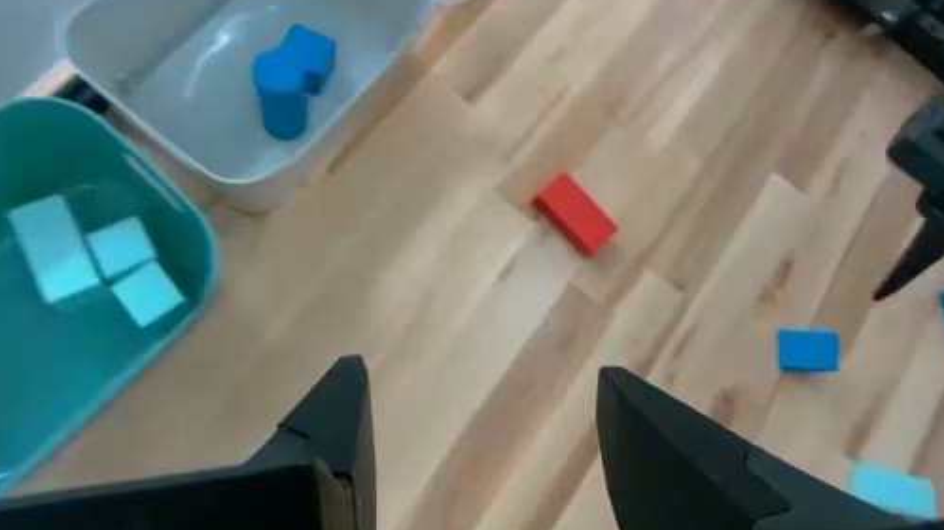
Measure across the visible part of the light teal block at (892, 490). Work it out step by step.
Physical size ≈ 6.8 cm
Opposite edges: (851, 477), (934, 503)
Size in pixels = sqrt((934 - 851)^2 + (503 - 477)^2) = 87 px
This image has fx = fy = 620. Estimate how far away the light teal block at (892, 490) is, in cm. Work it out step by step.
Depth = focal length * physical size / size in pixels = 620 * 6.8 / 87 = 48.5 cm
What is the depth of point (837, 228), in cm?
50.6
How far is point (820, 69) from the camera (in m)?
0.537
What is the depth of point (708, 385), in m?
0.452
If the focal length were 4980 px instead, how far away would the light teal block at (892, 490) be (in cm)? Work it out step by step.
Depth = focal length * physical size / size in pixels = 4980 * 6.8 / 87 = 389.2 cm
